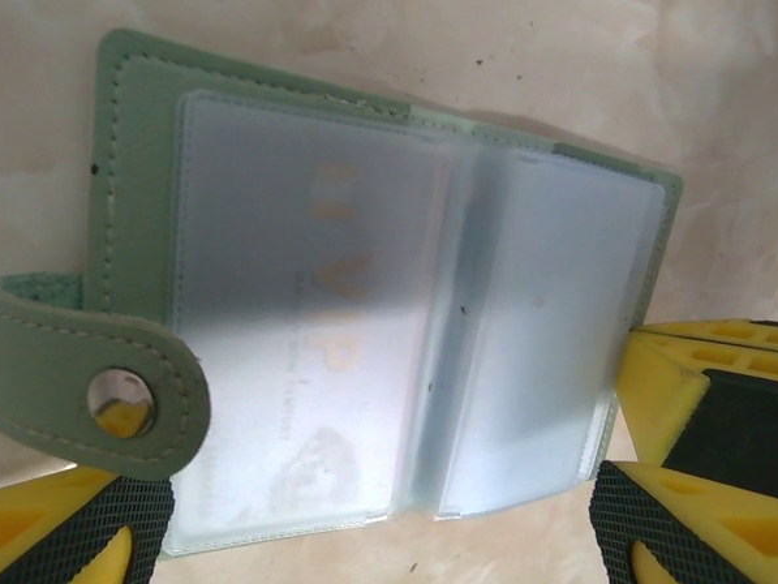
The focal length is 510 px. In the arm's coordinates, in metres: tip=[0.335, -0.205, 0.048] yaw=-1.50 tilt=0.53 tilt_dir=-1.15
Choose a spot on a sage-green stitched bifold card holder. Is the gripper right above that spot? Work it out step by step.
Sage-green stitched bifold card holder: pixel (133, 175)
Going straight down, the gripper lands at: (323, 416)
Offset right in the picture ≈ -0.033 m
Offset up in the picture ≈ 0.054 m
Picture right, in the arm's axes = (cos(yaw), sin(yaw)) = (cos(-1.50), sin(-1.50)) = (0.071, -0.997)
Picture up, in the arm's axes = (-sin(yaw), cos(yaw)) = (0.997, 0.071)
Move = offset right × picture right + offset up × picture up = -0.033 × (0.071, -0.997) + 0.054 × (0.997, 0.071) = (0.051, 0.037) m
New position = tip + move = (0.335, -0.205) + (0.051, 0.037) = (0.386, -0.168) m
Length of the move = √(0.051² + 0.037²) = 0.063 m
Lined up (within 0.02 m)? 0.063 ≥ 0.02, so no
